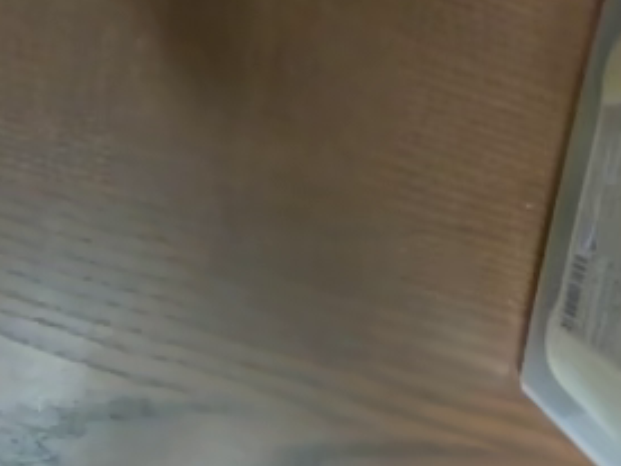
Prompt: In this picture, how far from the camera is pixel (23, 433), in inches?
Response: 10

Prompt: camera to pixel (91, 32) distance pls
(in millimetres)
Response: 241

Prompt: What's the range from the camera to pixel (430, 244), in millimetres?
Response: 279

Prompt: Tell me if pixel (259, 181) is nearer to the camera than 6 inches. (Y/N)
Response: N

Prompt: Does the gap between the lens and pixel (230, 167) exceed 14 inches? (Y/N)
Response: N

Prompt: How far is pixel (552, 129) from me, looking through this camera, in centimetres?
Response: 28

